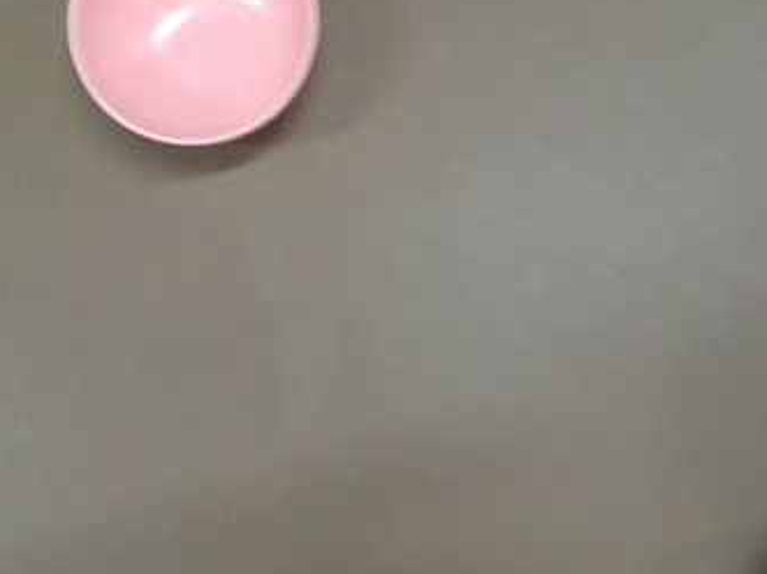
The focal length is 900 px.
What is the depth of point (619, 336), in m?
0.526
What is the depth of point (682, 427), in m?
0.525
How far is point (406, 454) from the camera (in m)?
0.533
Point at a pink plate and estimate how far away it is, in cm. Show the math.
Location: (195, 8)
Endpoints: (68, 20), (318, 20)
Apparent size = 318 − 68 = 250 px
Actual size ≈ 13.9 cm
Distance = focal length × actual size ÷ apparent size = 900 × 13.9 ÷ 250 = 50.0 cm
